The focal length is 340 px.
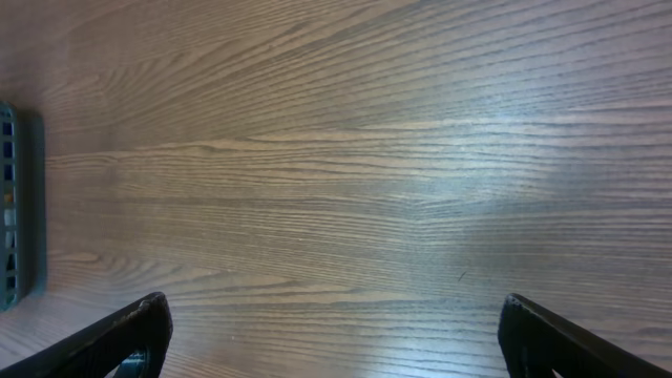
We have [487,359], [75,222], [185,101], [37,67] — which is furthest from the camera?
[37,67]

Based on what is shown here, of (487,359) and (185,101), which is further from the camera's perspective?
(185,101)

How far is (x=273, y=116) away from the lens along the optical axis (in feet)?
1.270

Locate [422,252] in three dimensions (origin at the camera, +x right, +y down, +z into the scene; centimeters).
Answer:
(8.4, 6.1, 31.8)

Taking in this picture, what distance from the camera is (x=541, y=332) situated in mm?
76

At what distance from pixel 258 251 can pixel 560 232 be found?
0.986 ft

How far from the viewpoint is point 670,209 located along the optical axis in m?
0.242

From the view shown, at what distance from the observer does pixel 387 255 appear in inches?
13.09

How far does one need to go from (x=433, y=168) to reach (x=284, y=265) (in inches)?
7.67

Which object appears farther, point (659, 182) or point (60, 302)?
point (60, 302)

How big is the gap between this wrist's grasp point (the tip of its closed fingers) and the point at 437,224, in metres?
0.238

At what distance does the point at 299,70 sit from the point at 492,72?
0.194 meters

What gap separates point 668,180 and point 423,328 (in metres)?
0.221

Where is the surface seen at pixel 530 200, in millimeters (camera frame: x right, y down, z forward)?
(164, 10, 279)

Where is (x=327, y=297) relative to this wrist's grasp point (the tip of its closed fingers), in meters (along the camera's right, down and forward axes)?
(-0.006, 0.082, 0.267)

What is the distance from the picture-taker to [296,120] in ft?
1.228

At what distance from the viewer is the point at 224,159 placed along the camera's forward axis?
0.420 m

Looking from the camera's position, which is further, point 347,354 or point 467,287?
point 347,354

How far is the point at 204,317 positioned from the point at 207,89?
0.293m

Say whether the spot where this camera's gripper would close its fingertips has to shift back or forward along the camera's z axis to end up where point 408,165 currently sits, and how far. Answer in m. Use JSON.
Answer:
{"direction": "forward", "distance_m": 0.228}

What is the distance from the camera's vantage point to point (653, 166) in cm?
24.6

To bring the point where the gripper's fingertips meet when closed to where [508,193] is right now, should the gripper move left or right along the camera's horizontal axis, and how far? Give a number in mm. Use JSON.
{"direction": "right", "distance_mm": 149}

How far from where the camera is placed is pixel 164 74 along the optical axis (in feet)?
1.521

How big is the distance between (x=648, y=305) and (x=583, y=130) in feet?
0.448

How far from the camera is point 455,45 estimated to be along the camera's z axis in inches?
11.92

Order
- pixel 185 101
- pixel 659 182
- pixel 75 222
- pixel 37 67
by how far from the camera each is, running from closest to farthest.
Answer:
pixel 659 182
pixel 185 101
pixel 75 222
pixel 37 67

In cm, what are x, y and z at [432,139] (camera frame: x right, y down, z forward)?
(9.1, -4.4, 31.3)
